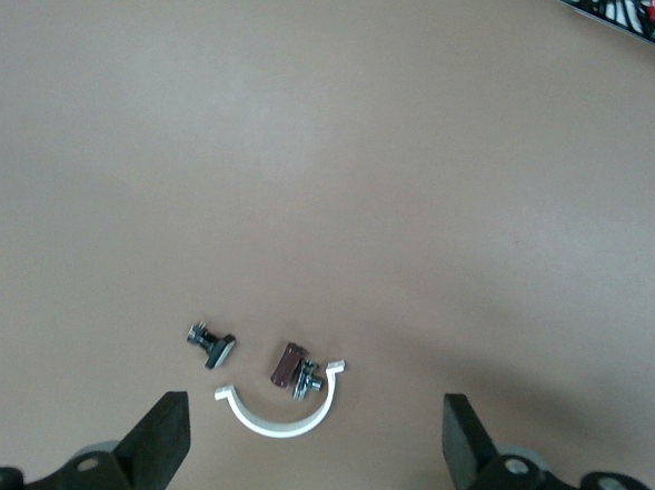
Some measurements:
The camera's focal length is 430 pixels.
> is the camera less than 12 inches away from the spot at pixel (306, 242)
no
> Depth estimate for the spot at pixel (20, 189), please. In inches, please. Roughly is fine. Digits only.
25
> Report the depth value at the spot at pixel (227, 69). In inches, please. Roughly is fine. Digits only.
24
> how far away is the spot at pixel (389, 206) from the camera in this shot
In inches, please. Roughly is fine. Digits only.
24
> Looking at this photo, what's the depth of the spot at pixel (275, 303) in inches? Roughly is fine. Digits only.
25
